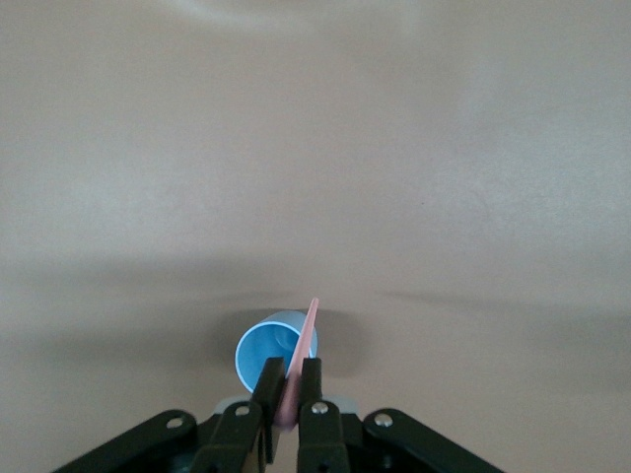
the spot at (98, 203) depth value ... 50 centimetres
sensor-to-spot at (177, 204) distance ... 48 centimetres
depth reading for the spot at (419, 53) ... 43 centimetres
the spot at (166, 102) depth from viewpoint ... 48 centimetres
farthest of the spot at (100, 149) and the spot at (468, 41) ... the spot at (100, 149)
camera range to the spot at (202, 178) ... 48 centimetres
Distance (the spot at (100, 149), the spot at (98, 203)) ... 7 centimetres
